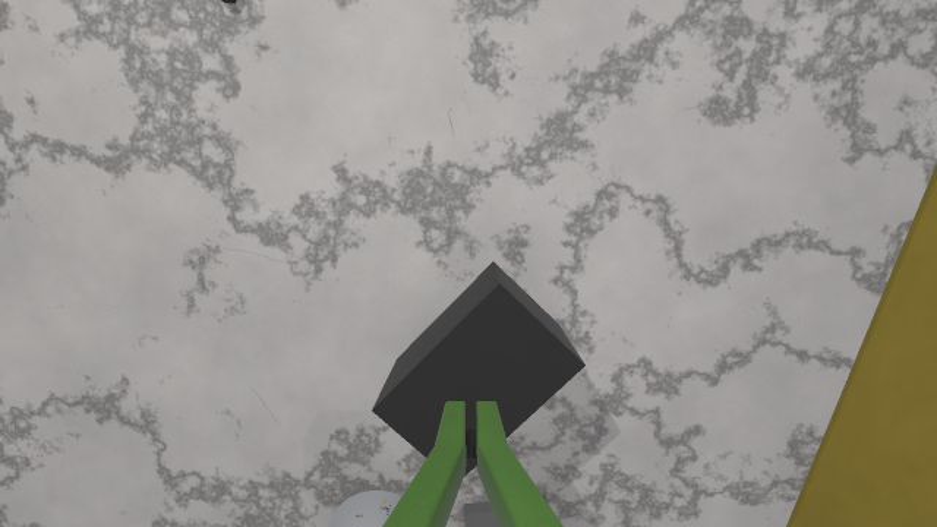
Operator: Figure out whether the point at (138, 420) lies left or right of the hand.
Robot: Left.
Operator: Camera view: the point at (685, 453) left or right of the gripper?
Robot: Right.
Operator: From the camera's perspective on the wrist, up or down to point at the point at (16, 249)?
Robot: Up.
